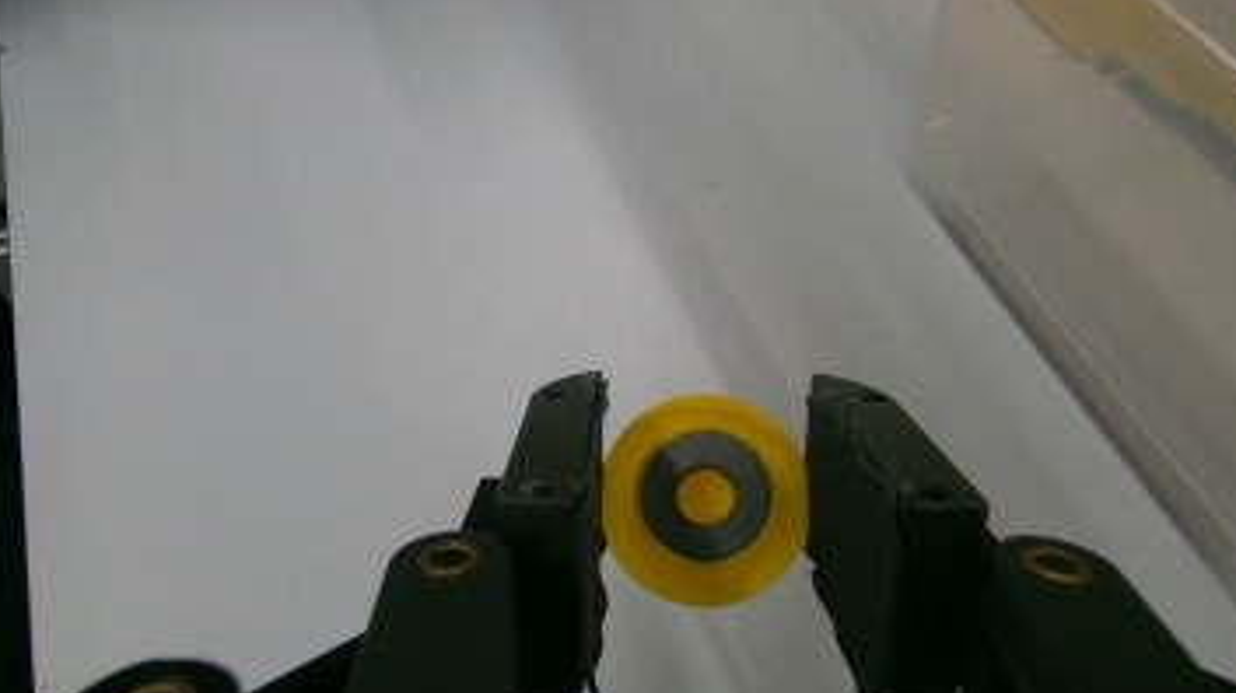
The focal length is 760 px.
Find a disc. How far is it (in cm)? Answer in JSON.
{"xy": [705, 470], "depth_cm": 8.7}
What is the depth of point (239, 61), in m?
0.227
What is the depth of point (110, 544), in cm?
16.2
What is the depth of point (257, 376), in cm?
17.8
